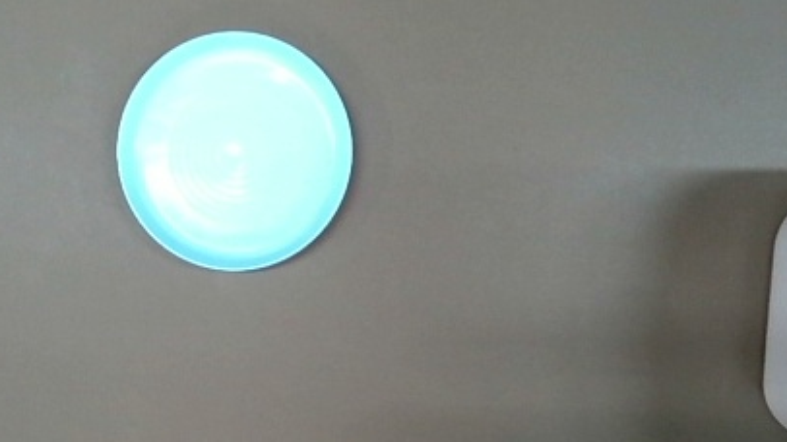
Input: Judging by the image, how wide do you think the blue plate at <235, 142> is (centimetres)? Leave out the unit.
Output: 18.4
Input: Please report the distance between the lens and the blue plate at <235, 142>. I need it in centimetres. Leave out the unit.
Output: 59.9
